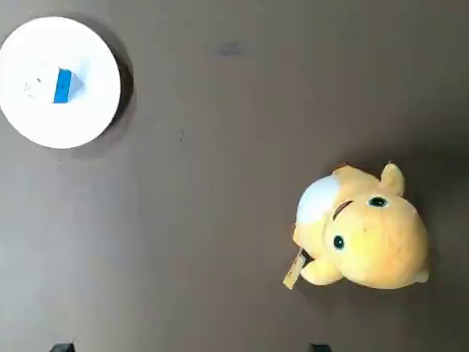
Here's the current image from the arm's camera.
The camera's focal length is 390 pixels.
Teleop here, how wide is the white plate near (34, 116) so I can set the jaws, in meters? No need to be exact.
0.19 meters

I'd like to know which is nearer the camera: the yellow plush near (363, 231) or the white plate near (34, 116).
the yellow plush

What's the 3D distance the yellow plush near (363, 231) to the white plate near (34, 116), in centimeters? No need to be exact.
49 centimeters

